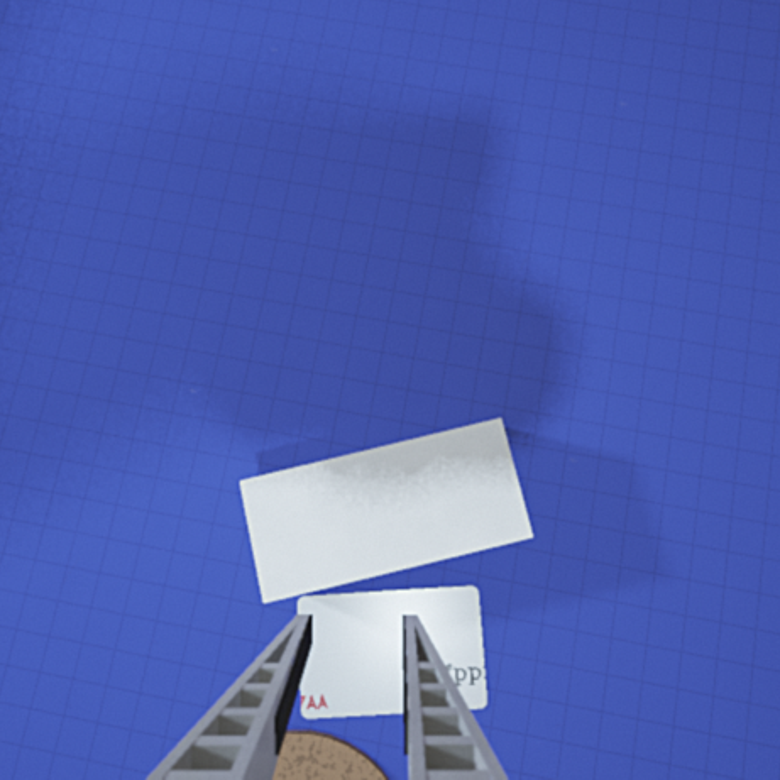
**Would the tool's pointing direction hit within 32 millimeters of the card at (373, 648)?
A) No
B) Yes**
A

**The block at (384, 510): lateral and vertical shift needed to align the TCP (mm)? A rough figure will do.**
right by 4 millimeters / up by 2 millimeters

**Left or right: which way must the jaws travel to line up with pixel (740, 351)?
A) right
B) left**
A

**Pixel (469, 164), left of the hand or right of it?
A) left
B) right**
B

**Tell me whether the jaws would still fall short of pixel (469, 164) once pushed 360 millimeters along their axis.
A) No
B) Yes**
A

